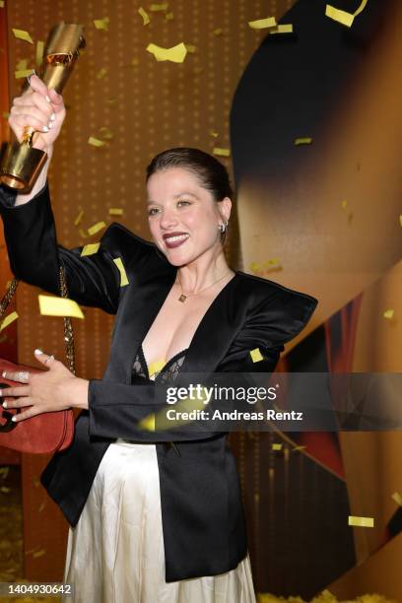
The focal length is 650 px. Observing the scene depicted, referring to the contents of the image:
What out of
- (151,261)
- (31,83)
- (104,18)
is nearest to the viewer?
(31,83)

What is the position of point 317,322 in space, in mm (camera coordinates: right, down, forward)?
(557, 101, 3127)

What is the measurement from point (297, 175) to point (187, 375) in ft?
5.37

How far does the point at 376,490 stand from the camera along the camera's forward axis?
3154mm

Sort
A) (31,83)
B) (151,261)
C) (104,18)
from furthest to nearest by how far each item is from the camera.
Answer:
(104,18)
(151,261)
(31,83)

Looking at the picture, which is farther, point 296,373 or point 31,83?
point 296,373

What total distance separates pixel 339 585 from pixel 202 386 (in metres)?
2.06

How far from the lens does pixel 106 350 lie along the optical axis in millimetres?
3258

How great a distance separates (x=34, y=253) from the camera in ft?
6.00

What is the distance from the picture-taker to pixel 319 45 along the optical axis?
9.98 ft

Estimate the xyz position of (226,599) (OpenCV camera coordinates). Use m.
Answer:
(0.07, 0.85, 1.86)

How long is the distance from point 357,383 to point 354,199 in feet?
2.84

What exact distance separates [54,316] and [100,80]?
116 cm

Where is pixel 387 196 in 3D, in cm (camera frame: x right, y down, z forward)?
(86, -48, 302)

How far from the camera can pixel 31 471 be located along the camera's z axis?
10.7 ft

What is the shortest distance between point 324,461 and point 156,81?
2.01 metres

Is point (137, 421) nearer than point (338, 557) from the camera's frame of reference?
Yes

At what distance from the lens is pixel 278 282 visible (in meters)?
3.16

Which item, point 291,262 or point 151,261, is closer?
point 151,261

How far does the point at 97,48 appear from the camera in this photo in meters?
3.07

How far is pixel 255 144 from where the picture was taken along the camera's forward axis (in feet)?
10.2

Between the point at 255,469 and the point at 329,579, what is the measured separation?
2.21ft

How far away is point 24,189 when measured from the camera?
1731 millimetres
